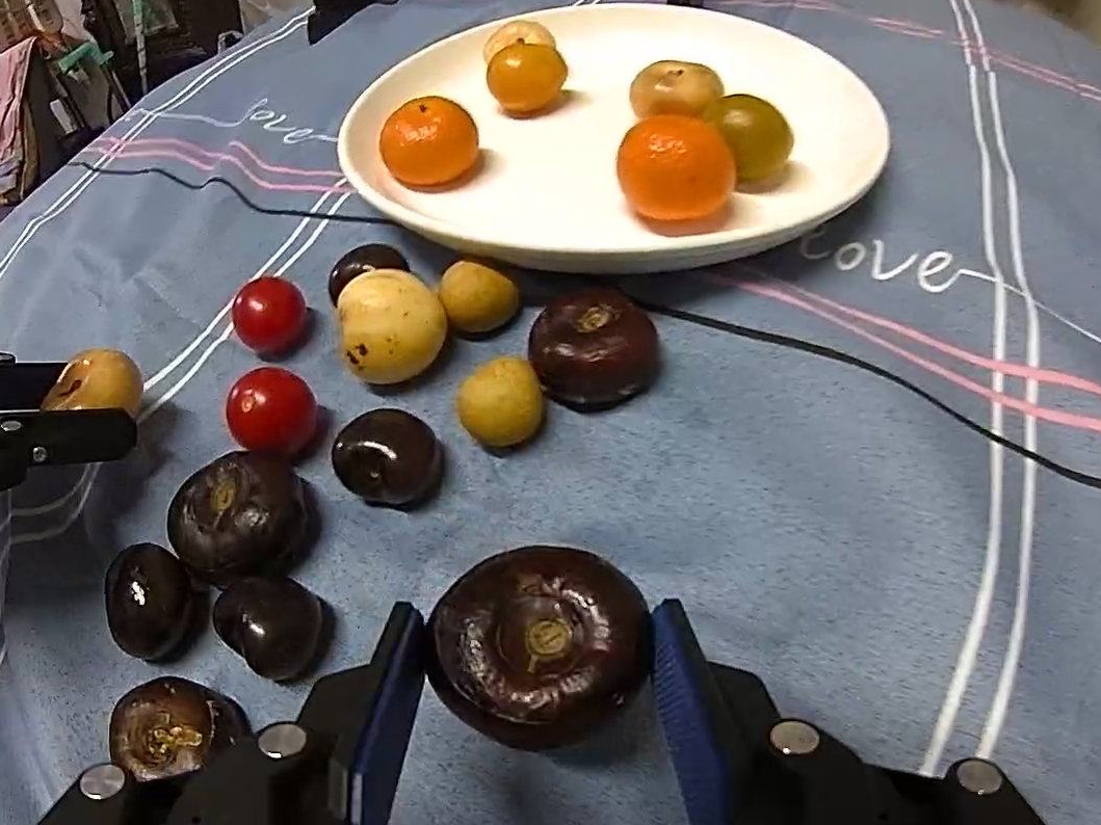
Question: Is the width of the dark purple fruit at (385,455) above 0.02 meters?
Answer: Yes.

Question: please estimate depth for the plate
Report lengths in metres. Leave out the unit.
Answer: 0.257

